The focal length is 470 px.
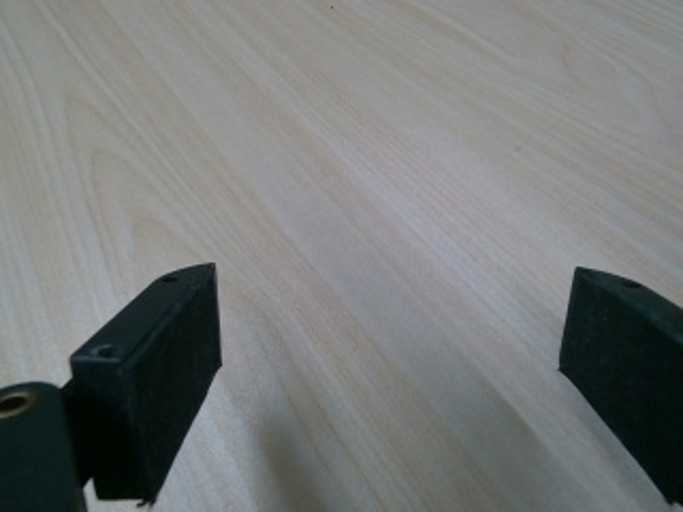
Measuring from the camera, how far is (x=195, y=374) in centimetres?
8.1

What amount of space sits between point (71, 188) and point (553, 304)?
16.6 centimetres

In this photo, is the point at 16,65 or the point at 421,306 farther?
the point at 16,65

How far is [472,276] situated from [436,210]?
0.087 ft

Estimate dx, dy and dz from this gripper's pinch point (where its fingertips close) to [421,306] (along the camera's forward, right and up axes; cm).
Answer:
(1.9, 1.3, -0.8)

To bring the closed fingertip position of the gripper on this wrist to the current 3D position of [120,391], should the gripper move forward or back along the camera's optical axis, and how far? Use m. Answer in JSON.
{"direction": "back", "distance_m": 0.052}

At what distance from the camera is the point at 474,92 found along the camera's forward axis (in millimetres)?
181

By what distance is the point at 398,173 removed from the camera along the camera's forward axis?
160mm

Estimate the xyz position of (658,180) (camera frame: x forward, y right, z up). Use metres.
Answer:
(0.151, 0.104, 0.025)

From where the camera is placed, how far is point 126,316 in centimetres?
7.1

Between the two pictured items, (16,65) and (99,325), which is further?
(16,65)

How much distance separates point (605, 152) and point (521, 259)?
57 mm

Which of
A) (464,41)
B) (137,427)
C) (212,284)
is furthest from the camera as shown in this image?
(464,41)

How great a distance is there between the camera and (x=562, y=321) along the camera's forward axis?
126 mm

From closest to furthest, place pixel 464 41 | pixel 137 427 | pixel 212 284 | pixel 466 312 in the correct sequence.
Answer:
1. pixel 137 427
2. pixel 212 284
3. pixel 466 312
4. pixel 464 41

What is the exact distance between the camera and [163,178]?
16.7cm

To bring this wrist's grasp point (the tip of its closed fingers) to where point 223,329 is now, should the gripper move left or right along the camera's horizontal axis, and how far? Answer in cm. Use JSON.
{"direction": "left", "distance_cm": 4.3}

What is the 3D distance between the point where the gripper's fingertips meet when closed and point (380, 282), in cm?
2.5

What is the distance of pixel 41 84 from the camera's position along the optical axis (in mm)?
203

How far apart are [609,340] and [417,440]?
0.168 ft

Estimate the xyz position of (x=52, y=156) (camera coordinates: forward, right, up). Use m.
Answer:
(0.177, -0.111, 0.038)

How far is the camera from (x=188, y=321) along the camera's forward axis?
3.05 inches

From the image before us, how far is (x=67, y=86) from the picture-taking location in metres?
0.202

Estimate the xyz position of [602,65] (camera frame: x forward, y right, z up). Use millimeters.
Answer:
(185, 106, 77)

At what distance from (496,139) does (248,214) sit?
0.092 meters
